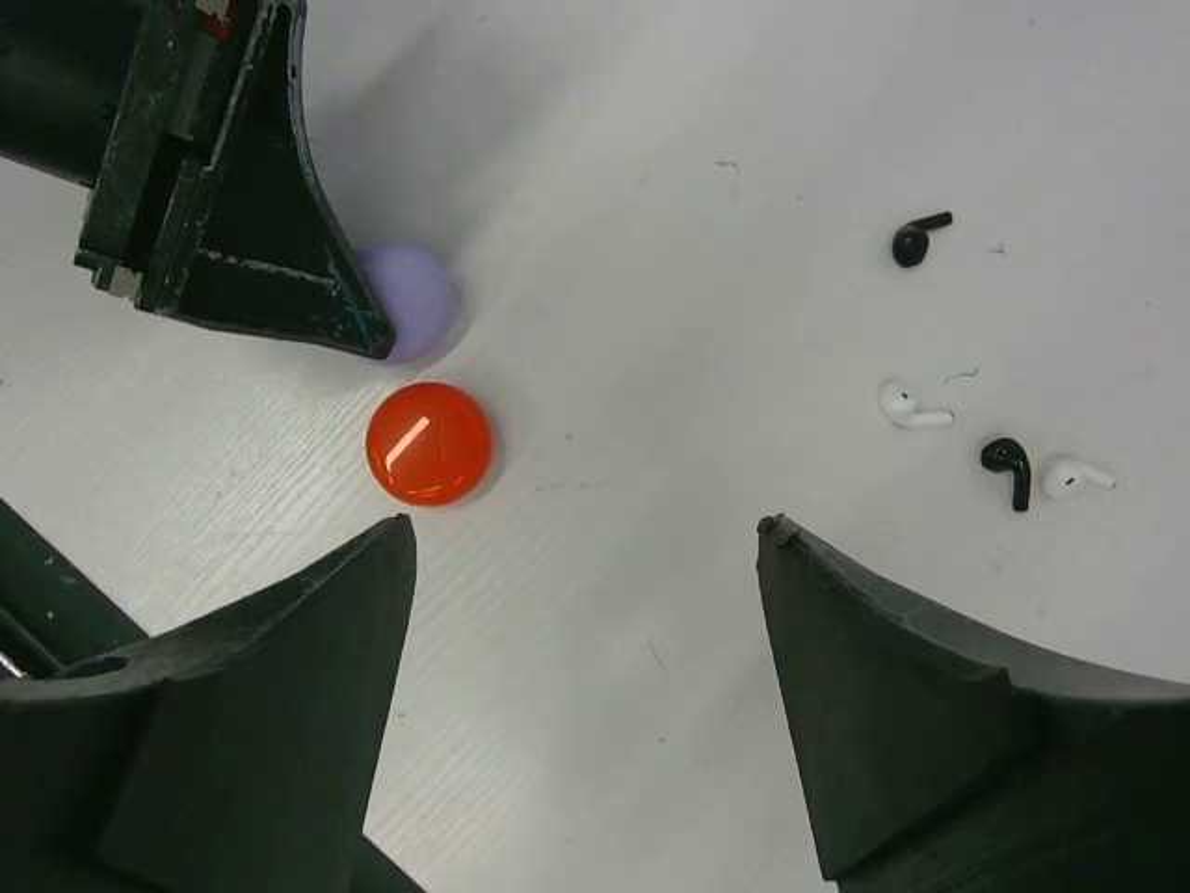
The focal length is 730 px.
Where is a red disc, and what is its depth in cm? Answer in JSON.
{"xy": [428, 432], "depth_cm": 27.8}
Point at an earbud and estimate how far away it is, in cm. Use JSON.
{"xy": [912, 242], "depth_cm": 30.6}
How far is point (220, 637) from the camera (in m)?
0.09
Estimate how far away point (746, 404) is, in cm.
30.5
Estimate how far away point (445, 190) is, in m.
0.30
